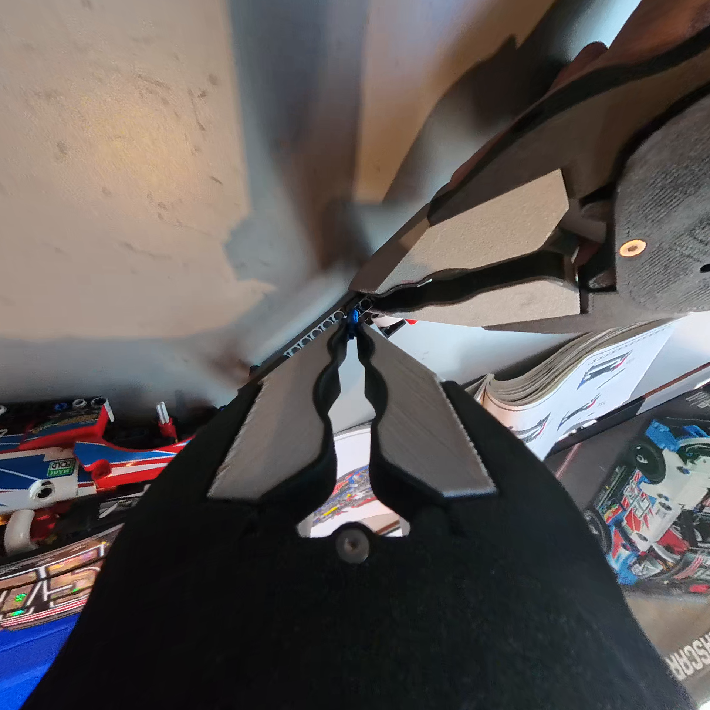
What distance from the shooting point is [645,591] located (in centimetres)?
36.1

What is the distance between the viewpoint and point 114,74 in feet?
0.332

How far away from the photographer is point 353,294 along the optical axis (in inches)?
7.07

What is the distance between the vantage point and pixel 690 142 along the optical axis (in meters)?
0.070

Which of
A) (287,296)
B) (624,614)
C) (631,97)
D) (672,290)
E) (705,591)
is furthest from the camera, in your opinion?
(705,591)

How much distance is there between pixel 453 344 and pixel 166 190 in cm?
20.9

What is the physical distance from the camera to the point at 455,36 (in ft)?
0.409

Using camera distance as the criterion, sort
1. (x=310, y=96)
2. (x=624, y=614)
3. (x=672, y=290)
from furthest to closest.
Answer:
(x=310, y=96)
(x=672, y=290)
(x=624, y=614)

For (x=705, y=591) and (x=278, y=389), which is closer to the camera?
(x=278, y=389)

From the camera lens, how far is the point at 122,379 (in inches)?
6.65

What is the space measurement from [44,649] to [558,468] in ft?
2.076

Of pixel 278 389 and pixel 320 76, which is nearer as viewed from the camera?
pixel 278 389

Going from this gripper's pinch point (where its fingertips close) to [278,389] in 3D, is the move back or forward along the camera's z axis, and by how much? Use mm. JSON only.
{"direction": "back", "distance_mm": 60}

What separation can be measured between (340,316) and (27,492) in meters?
0.173

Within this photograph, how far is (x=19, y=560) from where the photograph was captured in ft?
0.421

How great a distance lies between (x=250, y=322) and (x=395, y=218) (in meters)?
0.101

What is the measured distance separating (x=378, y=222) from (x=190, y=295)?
107 mm

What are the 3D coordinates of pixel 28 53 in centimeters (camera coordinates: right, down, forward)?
(-10.2, -9.4, 9.3)

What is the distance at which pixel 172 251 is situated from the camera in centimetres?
13.9

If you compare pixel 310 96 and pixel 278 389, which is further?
pixel 310 96

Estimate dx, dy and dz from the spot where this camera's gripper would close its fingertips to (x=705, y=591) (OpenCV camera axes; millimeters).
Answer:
(413, 292, 198)

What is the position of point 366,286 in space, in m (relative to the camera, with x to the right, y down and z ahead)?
(0.006, -0.034, 0.149)

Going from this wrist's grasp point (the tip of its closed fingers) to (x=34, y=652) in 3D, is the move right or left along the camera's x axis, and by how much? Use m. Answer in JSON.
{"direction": "left", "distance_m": 0.265}

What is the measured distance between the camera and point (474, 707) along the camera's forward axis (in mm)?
37

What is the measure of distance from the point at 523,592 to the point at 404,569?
0.018 metres

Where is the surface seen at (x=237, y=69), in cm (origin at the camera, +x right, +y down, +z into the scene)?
(-4.3, -10.6, 11.0)

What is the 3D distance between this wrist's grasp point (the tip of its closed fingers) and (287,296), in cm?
4.7
